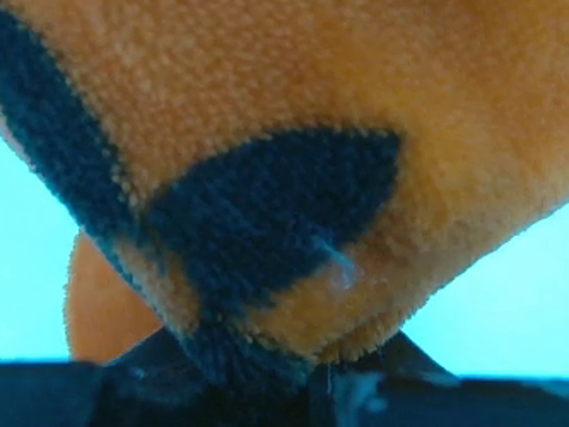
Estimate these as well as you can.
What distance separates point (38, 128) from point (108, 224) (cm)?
1.2
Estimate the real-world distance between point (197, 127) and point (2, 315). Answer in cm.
21.2
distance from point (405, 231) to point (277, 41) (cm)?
2.4
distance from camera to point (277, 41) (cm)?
6.6
